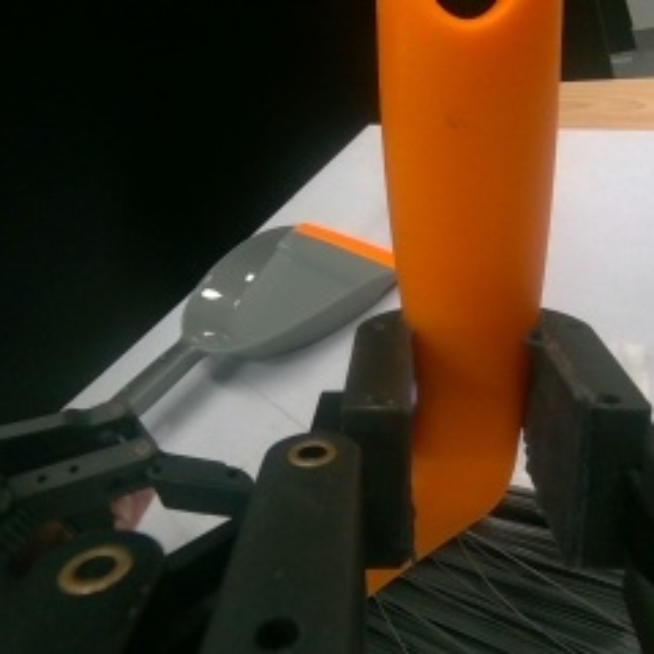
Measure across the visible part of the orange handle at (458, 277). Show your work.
Physical span ≈ 2.2 cm
Edge pixels: (399, 277), (540, 277)
Span in the image = 540 - 399 = 141 px
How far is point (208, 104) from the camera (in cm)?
75.0
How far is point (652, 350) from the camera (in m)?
0.285
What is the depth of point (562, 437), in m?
0.083
